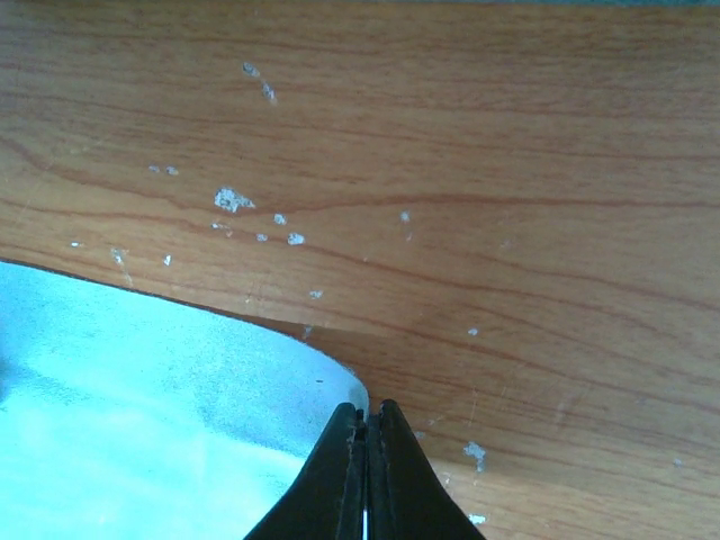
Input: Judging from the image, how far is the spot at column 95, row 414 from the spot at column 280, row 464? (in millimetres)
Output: Somewhere around 49 millimeters.
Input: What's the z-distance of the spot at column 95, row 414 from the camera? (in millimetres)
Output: Depth: 110 millimeters.
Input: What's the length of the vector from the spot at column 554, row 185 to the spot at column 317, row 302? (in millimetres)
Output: Around 55 millimeters.
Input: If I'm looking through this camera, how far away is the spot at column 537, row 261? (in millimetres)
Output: 91 millimeters or so.
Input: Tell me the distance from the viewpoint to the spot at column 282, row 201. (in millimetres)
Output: 95 millimeters or so.
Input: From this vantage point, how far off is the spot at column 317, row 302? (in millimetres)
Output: About 98 millimeters.
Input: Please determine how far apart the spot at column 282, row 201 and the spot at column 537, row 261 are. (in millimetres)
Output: Around 55 millimeters.
